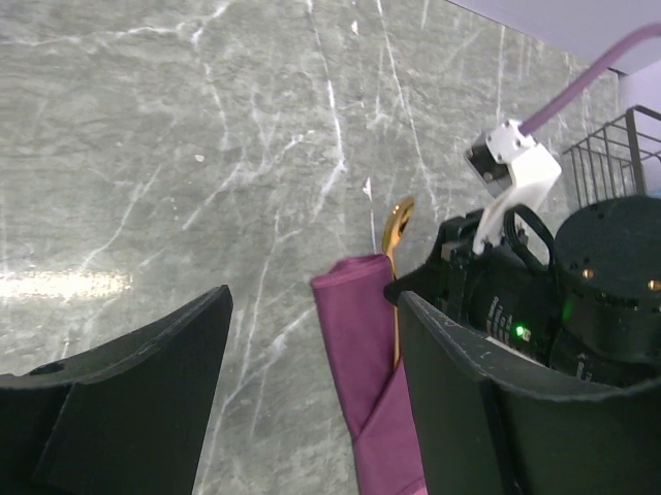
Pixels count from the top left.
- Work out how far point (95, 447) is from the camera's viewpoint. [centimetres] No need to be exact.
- 7 centimetres
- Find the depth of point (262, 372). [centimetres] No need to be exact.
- 35 centimetres
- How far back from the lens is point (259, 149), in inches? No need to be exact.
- 15 inches
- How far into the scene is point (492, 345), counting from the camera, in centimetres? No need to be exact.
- 9 centimetres
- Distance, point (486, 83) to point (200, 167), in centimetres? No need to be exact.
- 43 centimetres
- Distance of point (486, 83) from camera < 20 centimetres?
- no
